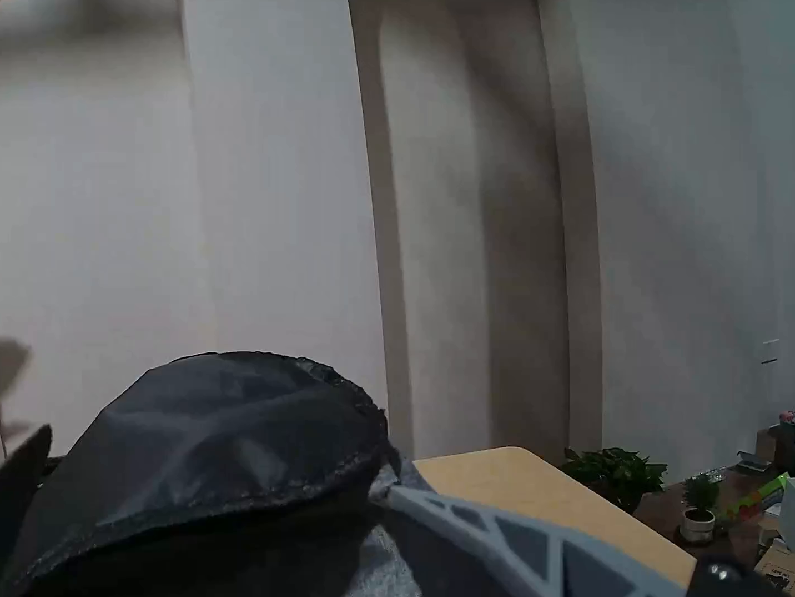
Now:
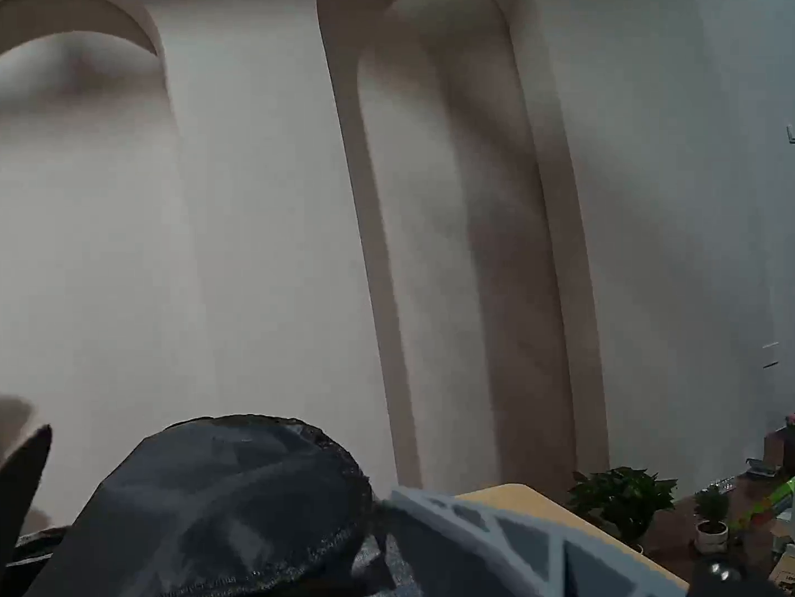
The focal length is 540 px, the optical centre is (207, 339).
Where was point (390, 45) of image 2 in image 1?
[415, 3]
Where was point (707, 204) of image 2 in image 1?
[721, 194]
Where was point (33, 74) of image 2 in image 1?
[46, 9]
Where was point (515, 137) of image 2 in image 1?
[535, 108]
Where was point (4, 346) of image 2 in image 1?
[3, 283]
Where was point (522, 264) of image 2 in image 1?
[531, 238]
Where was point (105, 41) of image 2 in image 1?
out of view
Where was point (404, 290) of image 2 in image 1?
[411, 256]
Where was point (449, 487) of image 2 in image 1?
[439, 455]
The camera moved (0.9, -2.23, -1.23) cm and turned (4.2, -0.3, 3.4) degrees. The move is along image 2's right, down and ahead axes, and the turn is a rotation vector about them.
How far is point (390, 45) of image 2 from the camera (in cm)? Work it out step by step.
Same point in image 1: (415, 3)
Lens distortion: too large to triangulate
Depth by eye ≈ 179.8 cm
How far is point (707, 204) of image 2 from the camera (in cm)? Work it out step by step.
Same point in image 1: (721, 194)
Lens distortion: too large to triangulate
Depth by eye ≈ 169.1 cm
